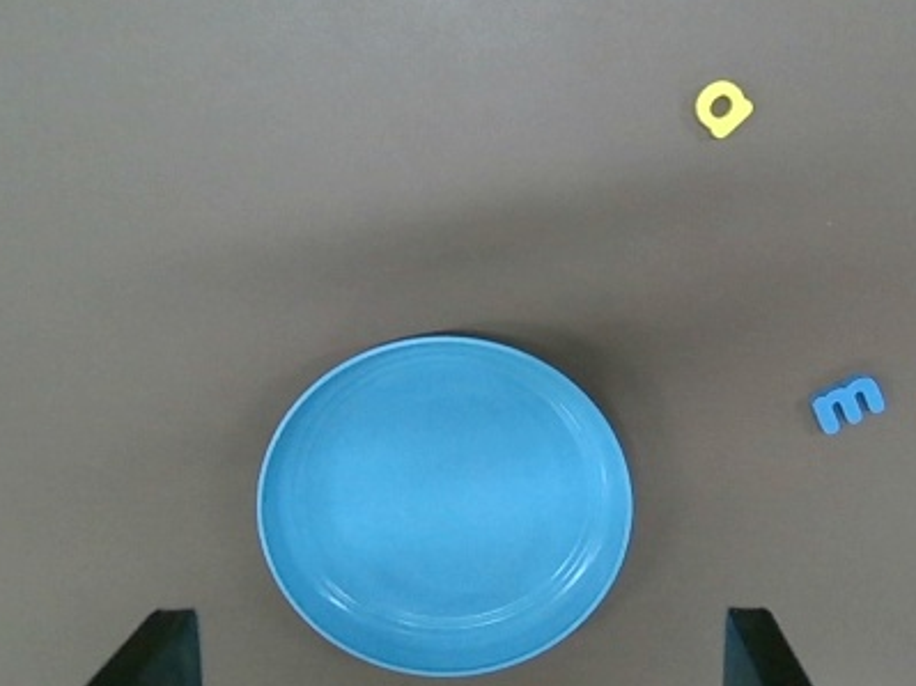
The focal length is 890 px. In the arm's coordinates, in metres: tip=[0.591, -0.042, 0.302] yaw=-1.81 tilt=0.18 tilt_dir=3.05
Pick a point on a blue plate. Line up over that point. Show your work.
Blue plate: at (446, 487)
Going straight down, the gripper lands at: (483, 253)
Offset right in the picture: about -0.025 m
Offset up in the picture: about -0.129 m
Picture right, in the arm's axes = (cos(yaw), sin(yaw)) = (cos(-1.81), sin(-1.81)) = (-0.237, -0.972)
Picture up, in the arm's axes = (-sin(yaw), cos(yaw)) = (0.972, -0.237)
Move = offset right * picture right + offset up * picture up = -0.025 * (-0.237, -0.972) + (-0.129) * (0.972, -0.237) = (-0.119, 0.055) m
New position = tip + move = (0.591, -0.042) + (-0.119, 0.055) = (0.472, 0.013) m
Distance to move = sqrt((-0.119)^2 + 0.055^2) = 0.131 m
Lined up already (within 0.02 m)? 0.131 >= 0.02, so no
